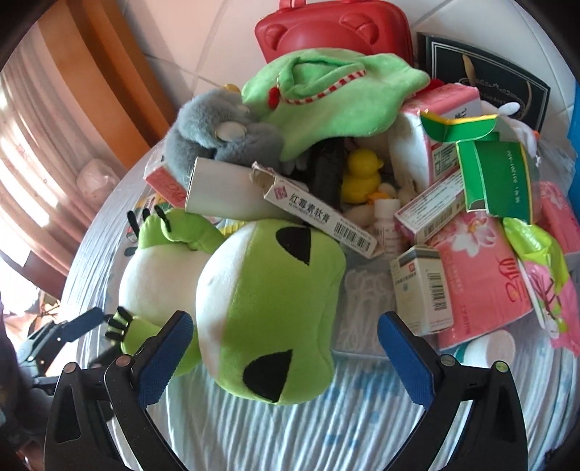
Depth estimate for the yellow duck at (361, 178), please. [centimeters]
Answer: Close to 19.2 centimeters.
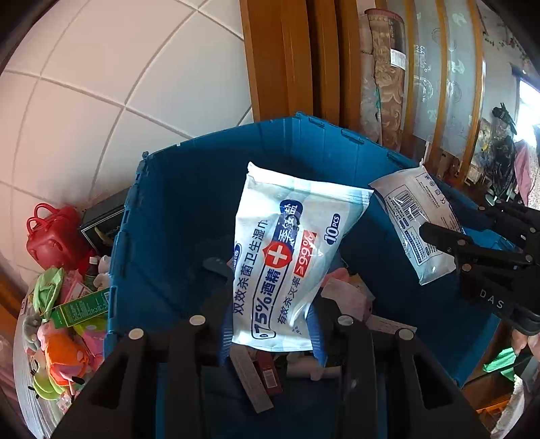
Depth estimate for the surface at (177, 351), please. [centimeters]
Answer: Close to 5.7 centimeters.
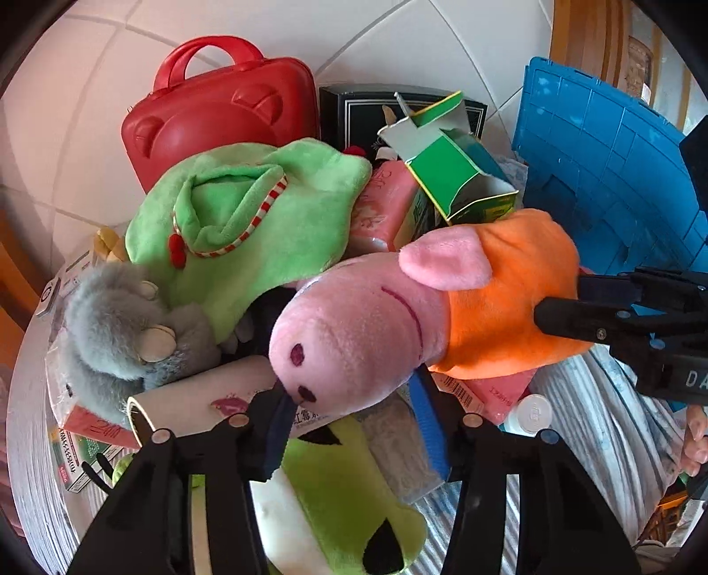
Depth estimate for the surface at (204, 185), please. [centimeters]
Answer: Close to 17.9 centimeters.
